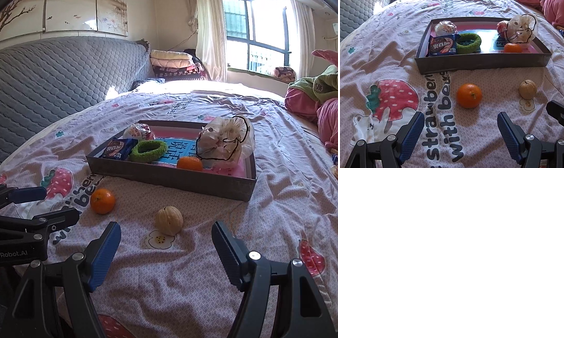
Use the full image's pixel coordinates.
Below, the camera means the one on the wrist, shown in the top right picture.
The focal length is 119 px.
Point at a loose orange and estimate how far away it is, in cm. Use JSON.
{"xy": [469, 95], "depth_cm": 16.9}
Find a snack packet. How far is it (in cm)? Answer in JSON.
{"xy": [442, 45], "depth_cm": 22.6}
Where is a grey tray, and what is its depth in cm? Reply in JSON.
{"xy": [483, 64], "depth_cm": 22.5}
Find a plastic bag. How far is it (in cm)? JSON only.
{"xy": [521, 29], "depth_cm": 25.9}
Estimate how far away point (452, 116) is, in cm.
17.0
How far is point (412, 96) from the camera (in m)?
0.181
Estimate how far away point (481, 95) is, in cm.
17.7
